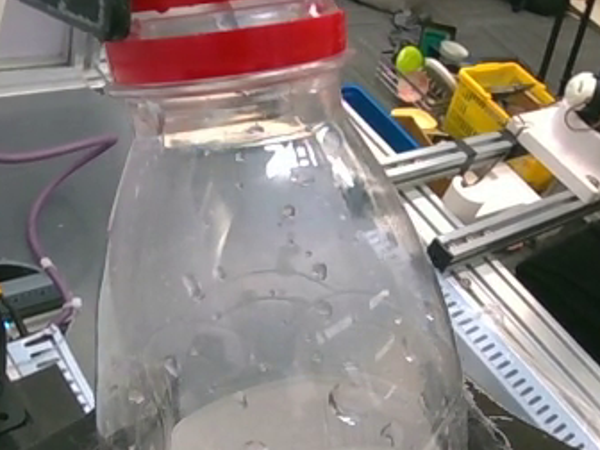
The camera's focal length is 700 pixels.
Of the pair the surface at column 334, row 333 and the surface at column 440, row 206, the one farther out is the surface at column 440, row 206.
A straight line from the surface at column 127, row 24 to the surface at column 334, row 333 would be four centimetres long.
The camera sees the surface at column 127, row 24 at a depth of eight centimetres.
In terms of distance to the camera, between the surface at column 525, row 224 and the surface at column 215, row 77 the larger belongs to the surface at column 525, row 224.
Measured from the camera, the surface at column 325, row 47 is nine centimetres away.
